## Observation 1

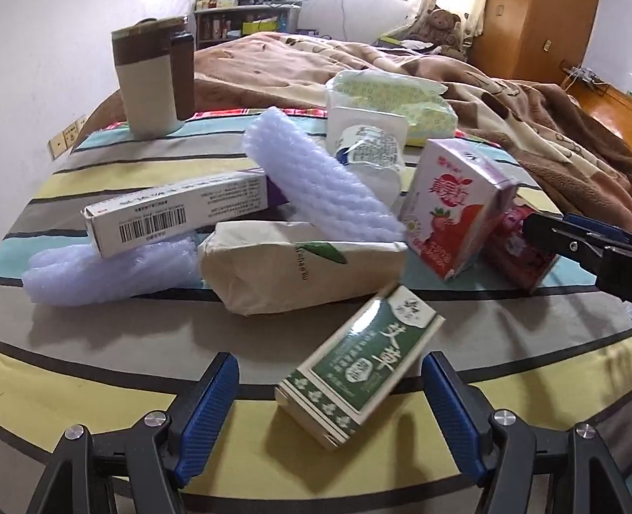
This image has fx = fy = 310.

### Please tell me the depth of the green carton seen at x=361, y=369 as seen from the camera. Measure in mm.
~103 millimetres

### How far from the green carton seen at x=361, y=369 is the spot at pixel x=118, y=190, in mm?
~237 millimetres

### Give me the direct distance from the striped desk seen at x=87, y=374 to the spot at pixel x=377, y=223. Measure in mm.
~170 millimetres

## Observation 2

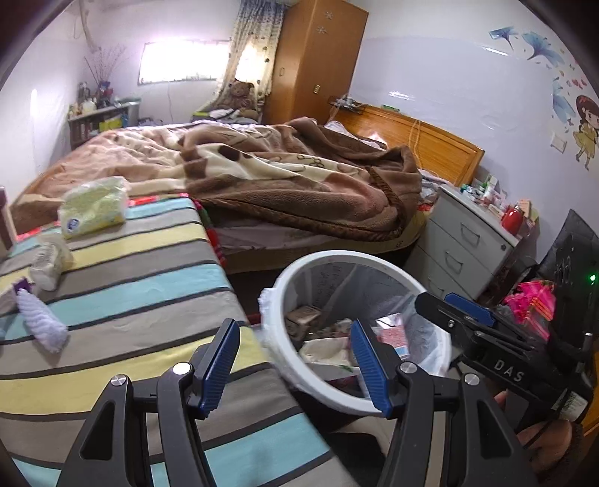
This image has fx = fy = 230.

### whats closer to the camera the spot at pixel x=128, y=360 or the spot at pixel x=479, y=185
the spot at pixel x=128, y=360

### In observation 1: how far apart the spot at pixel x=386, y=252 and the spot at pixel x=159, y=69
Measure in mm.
~269 millimetres

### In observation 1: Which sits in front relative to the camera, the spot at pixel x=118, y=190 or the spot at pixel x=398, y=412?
the spot at pixel x=398, y=412

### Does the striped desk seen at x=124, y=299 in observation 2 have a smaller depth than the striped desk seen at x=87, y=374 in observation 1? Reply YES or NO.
NO

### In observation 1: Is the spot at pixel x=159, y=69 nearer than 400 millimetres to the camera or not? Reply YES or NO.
YES

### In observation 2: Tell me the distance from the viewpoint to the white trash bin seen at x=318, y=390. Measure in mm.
~179 millimetres

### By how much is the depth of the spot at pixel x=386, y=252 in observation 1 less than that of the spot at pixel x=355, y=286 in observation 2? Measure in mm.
245 millimetres

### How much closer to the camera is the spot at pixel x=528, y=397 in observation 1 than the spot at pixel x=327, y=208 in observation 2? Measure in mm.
485 millimetres

